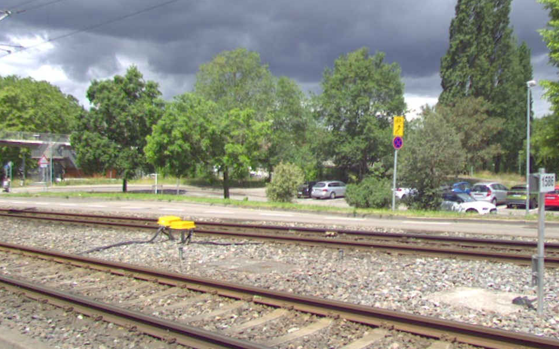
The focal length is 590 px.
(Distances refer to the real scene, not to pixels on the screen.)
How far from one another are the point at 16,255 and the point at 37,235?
308 centimetres

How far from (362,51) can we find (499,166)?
2922 cm

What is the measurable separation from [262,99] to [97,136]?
17377 mm

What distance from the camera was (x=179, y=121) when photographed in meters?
39.1

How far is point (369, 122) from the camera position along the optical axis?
167 ft

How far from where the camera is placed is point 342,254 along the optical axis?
9.21 meters

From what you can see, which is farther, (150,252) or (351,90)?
(351,90)

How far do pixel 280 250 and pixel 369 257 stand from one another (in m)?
1.71

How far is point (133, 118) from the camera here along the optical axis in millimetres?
56986

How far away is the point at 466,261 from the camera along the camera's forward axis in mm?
8733

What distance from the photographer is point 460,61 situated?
191 ft

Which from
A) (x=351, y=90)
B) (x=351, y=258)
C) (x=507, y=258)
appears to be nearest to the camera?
(x=507, y=258)

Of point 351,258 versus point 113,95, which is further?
point 113,95

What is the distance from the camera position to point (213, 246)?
11.0m

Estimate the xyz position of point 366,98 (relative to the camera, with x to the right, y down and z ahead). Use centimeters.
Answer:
(779, -660, 5174)

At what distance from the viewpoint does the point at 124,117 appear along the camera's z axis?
54417 mm

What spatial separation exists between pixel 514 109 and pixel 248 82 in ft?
109

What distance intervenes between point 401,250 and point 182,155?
29493mm

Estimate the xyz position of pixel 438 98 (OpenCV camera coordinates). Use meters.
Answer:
(16.58, -7.64, 59.80)

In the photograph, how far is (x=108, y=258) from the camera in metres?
10.5

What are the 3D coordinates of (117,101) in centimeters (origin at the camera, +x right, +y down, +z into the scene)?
(-1489, -655, 5516)

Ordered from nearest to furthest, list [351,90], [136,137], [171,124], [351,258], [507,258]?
[507,258] → [351,258] → [171,124] → [351,90] → [136,137]
